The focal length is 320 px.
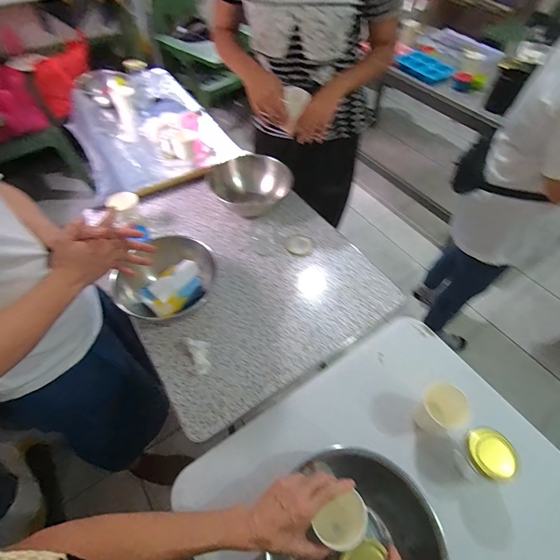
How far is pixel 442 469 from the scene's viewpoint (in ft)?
1.791

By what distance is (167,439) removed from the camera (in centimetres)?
116.0

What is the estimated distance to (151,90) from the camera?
1.320 meters

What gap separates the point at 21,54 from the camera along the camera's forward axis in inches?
62.23

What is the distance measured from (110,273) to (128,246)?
0.120m

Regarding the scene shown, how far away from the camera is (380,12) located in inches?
30.02

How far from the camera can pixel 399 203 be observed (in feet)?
5.836

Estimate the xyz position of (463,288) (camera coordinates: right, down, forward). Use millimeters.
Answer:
(651, 29, 1147)

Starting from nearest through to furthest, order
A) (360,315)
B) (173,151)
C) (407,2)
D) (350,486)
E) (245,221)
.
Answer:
(350,486) → (360,315) → (245,221) → (173,151) → (407,2)

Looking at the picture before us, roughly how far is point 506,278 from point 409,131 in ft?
3.797

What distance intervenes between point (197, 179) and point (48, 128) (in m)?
1.086

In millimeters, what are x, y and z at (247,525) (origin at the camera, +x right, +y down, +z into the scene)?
(-41, 307, 405)

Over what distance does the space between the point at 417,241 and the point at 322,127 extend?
44.44 inches

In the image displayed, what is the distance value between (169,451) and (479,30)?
2.888 meters

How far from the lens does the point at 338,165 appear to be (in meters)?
1.017

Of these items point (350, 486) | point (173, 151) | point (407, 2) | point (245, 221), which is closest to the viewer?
point (350, 486)

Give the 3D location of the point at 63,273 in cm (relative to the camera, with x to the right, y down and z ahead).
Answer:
(-35.4, -1.1, 52.9)

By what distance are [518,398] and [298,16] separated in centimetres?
169.0

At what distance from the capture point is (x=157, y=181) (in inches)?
40.84

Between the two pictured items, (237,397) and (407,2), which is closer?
(237,397)

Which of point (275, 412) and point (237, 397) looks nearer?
point (275, 412)

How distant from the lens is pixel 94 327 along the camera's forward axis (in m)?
0.672

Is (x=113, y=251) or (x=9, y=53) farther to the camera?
(x=9, y=53)
